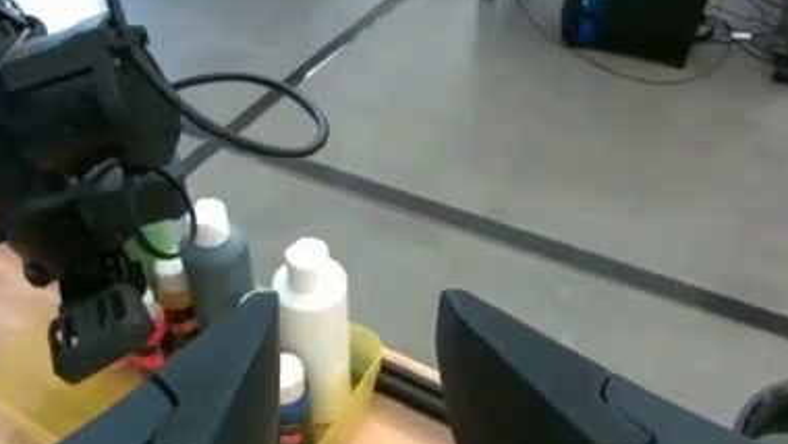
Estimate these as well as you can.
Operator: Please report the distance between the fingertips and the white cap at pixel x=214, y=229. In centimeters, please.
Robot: 36.3
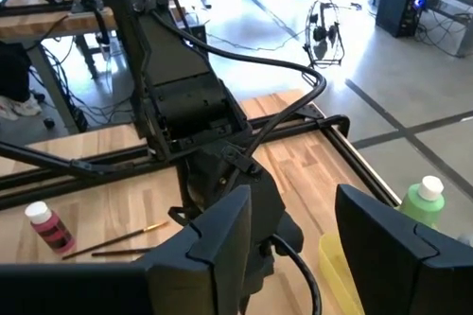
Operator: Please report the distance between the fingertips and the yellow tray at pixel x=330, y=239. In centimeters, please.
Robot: 39.0
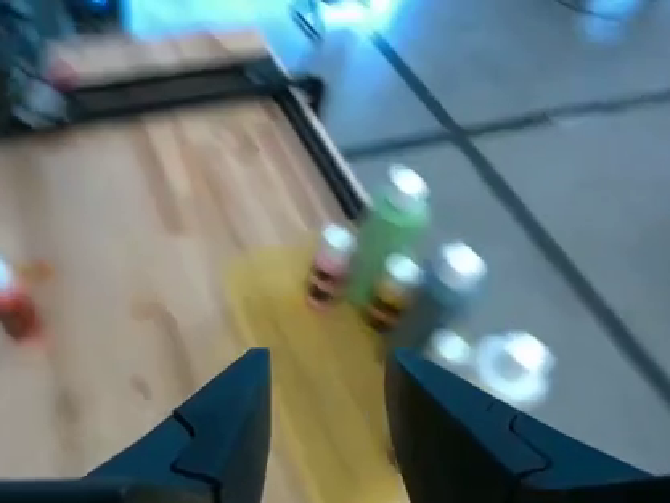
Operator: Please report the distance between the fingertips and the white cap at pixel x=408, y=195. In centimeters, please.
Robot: 34.9
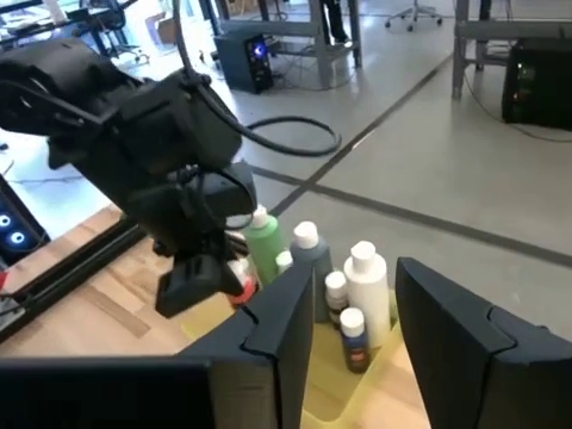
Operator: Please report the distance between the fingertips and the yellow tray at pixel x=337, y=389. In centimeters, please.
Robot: 42.6
